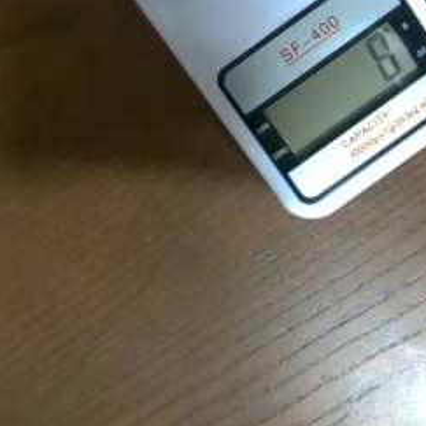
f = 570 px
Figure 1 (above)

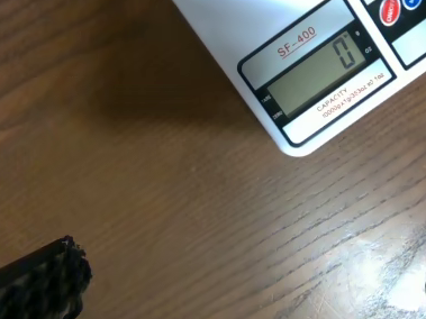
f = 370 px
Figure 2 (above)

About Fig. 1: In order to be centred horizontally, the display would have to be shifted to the left.
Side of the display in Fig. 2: right.
